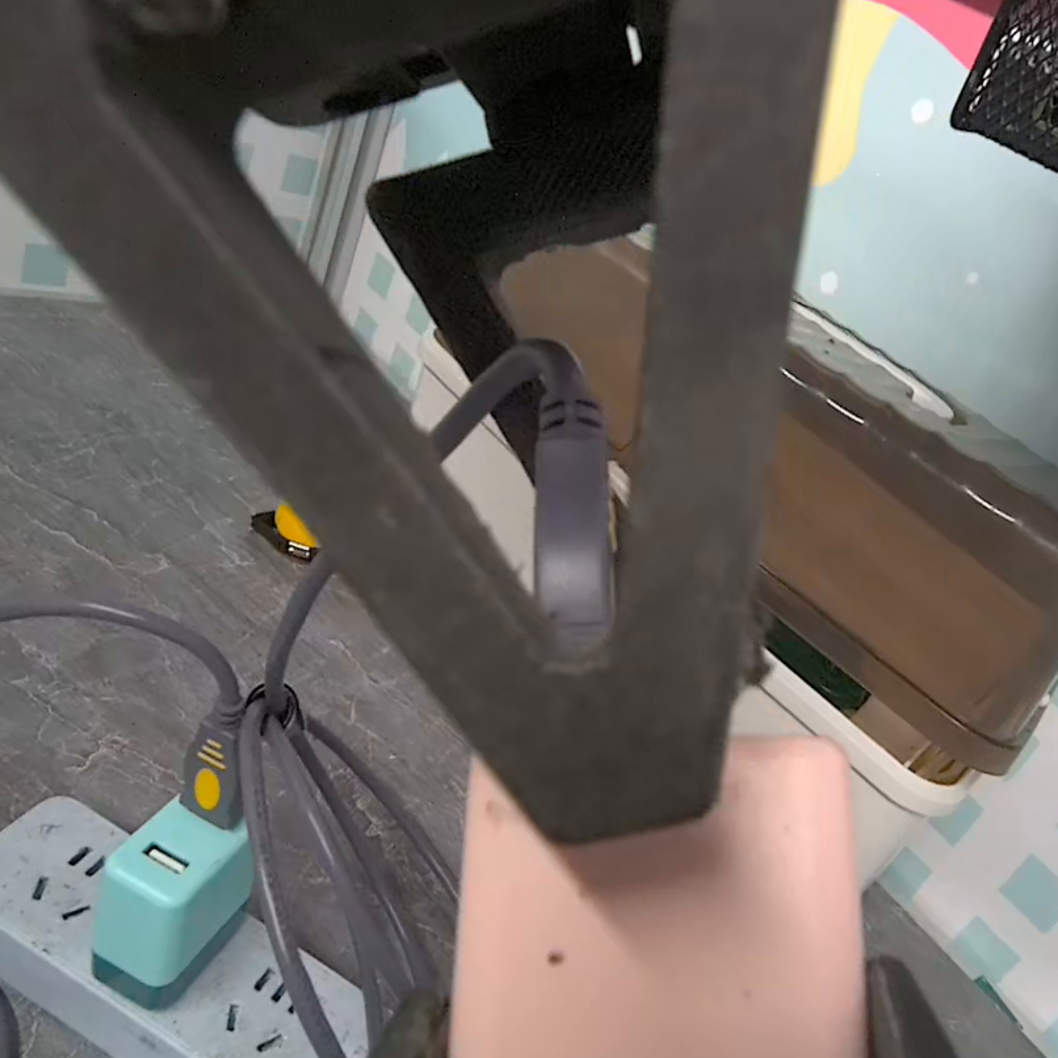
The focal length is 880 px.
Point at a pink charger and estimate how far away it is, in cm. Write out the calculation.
Location: (660, 897)
Edge pixels: (450, 1013), (867, 1002)
Span in pixels = √((867 - 450)² + (1013 - 1002)²) = 417 px
True span ≈ 4.0 cm
Depth = focal length × true span / span in pixels = 880 × 4.0 / 417 = 8.4 cm
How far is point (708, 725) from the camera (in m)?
0.07
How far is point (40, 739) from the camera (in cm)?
34.0
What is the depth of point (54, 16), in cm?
5.5
